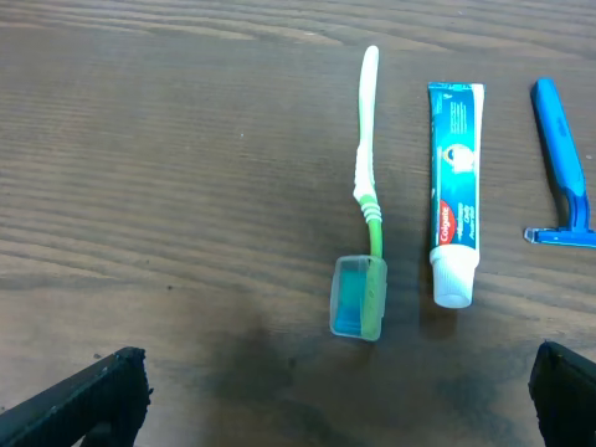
- I want to know how far the toothpaste tube seen at 455,186 is from the camera. Give it in metres. Format: JSON
- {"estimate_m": 0.191}
- Could you estimate how far the blue razor seen at 566,162 is from the camera? Give it in metres. Format: JSON
- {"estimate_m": 0.195}
- What's the range from the camera to the green toothbrush seen at 366,186? Give it in metres. Format: JSON
- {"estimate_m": 0.212}
- What's the distance to pixel 55,231 from the camera position? Give it in metres. Format: JSON
- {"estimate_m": 0.220}
- What's the depth to pixel 284,245? Give it in metres. Format: JSON
- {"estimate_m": 0.204}
- How much farther from the camera is pixel 385,21 than pixel 222,278? Give it in metres. Format: JSON
- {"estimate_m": 0.084}
